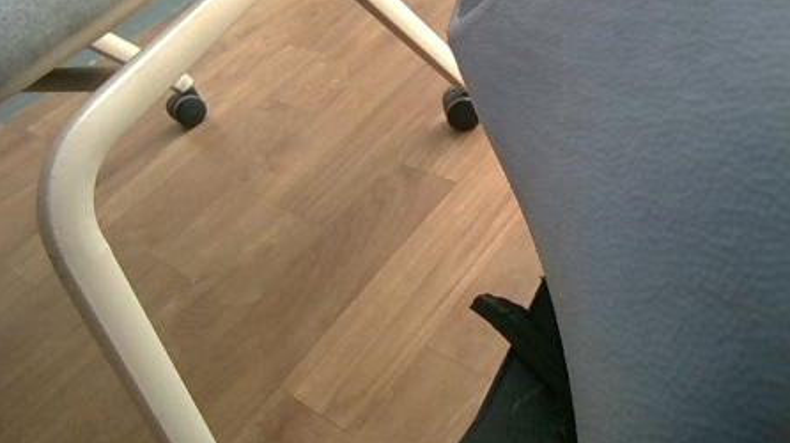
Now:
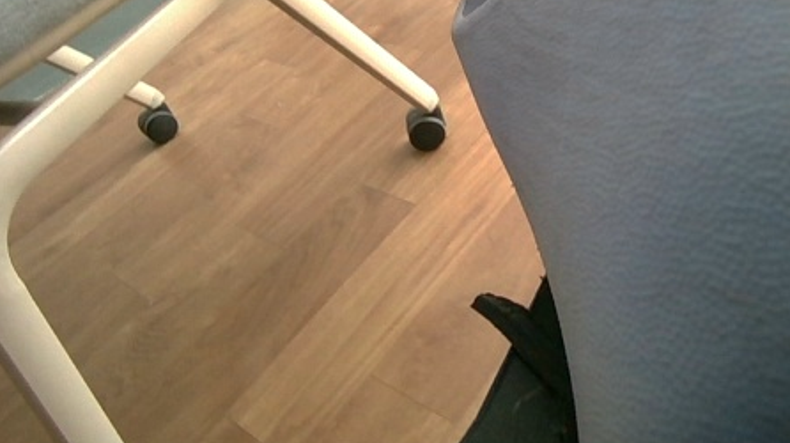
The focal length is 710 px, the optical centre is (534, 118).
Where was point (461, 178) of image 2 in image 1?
hidden
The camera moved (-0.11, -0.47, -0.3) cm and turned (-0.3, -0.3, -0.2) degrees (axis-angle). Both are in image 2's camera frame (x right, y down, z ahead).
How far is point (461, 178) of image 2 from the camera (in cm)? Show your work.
Match in image 1: hidden, so can't triangulate
Depth by eye ≈ 98.9 cm
